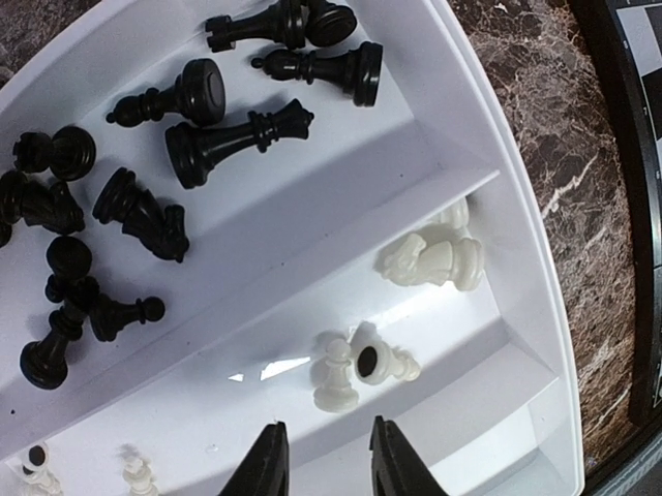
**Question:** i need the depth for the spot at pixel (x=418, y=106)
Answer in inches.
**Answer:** 4.0 inches

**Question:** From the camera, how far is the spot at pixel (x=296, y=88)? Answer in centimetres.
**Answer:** 9.9 centimetres

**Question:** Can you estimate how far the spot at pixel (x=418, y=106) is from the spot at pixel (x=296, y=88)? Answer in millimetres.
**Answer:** 38 millimetres

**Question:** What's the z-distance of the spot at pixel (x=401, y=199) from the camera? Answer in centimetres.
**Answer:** 10.6 centimetres

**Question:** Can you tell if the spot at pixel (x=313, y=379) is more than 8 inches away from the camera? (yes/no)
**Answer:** no

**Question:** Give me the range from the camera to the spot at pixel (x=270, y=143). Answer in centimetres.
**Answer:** 9.6 centimetres

